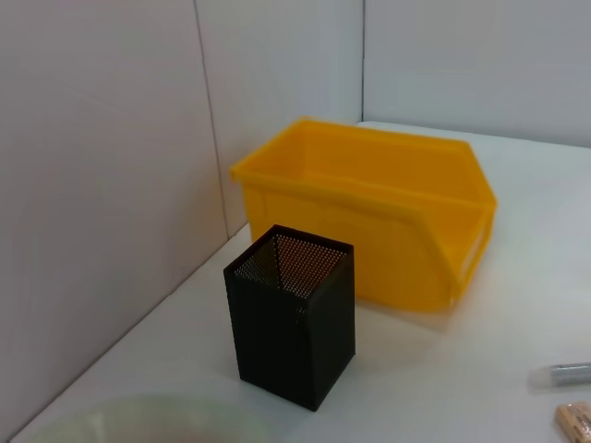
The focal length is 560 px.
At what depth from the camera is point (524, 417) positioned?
414 millimetres

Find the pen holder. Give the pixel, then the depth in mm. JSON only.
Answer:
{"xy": [294, 315], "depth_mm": 384}

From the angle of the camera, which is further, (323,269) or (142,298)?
(142,298)

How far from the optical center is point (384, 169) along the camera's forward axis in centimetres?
59.0

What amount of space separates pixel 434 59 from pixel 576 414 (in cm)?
58.9

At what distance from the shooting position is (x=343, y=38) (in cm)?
82.5

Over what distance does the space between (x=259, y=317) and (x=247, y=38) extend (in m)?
0.332

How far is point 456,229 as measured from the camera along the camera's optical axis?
1.891ft

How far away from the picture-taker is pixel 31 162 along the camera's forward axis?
39.3 centimetres

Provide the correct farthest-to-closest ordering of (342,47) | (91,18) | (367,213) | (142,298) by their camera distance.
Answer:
(342,47) > (142,298) > (367,213) > (91,18)

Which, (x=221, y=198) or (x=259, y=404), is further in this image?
(x=221, y=198)

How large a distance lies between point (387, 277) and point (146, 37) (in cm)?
29.0

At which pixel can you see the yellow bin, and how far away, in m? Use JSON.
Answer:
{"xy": [369, 217], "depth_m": 0.473}

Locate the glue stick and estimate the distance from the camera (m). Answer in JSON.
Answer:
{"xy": [563, 374], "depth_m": 0.433}

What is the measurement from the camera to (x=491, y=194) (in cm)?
55.5

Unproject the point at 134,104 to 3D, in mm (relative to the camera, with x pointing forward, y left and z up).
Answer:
(471, 129, 99)

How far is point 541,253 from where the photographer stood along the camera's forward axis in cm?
58.9

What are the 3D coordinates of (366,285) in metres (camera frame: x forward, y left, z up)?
(0.523, -0.071, -0.058)

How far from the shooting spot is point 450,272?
0.454 metres

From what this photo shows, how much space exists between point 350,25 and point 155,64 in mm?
436
